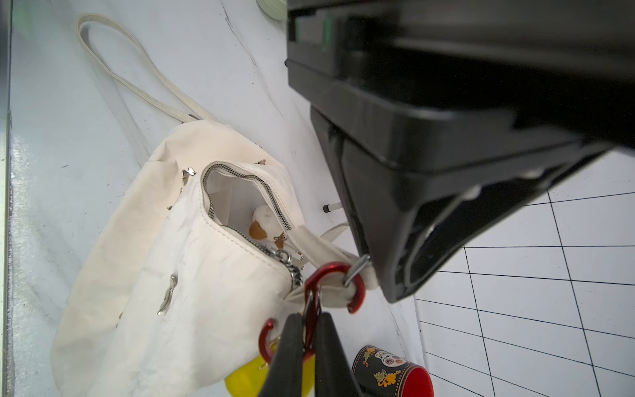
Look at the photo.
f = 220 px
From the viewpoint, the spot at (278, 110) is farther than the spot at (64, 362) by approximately 0.222 metres.
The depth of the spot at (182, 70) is 0.363 metres.
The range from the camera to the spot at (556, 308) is 0.419 metres.
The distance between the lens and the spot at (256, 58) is 0.448 metres.
